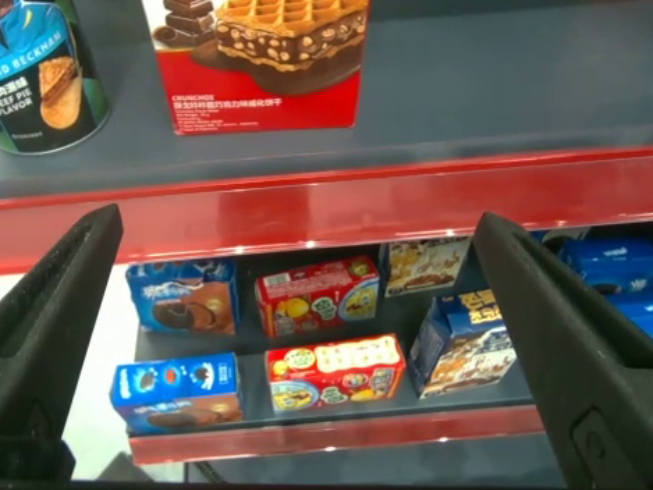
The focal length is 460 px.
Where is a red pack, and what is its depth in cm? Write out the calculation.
Pixel: (319, 295)
Edges: (259, 308), (378, 284)
Apparent size = √((378 − 259)² + (308 − 284)²) = 121 px
Actual size ≈ 14.9 cm
Depth = focal length × actual size ÷ apparent size = 460 × 14.9 ÷ 121 = 56.6 cm
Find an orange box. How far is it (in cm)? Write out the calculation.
Pixel: (334, 372)
Edges: (268, 382), (403, 364)
Apparent size = √((403 − 268)² + (382 − 364)²) = 136 px
Actual size ≈ 14.4 cm
Depth = focal length × actual size ÷ apparent size = 460 × 14.4 ÷ 136 = 48.7 cm
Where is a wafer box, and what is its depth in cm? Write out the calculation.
Pixel: (256, 50)
Edges: (159, 64), (359, 64)
Apparent size = 359 − 159 = 200 px
Actual size ≈ 9.3 cm
Depth = focal length × actual size ÷ apparent size = 460 × 9.3 ÷ 200 = 21.4 cm
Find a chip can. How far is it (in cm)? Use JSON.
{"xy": [6, 38], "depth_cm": 20.0}
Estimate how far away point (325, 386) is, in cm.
48.9
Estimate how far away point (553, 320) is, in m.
0.092
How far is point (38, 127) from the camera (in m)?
0.231
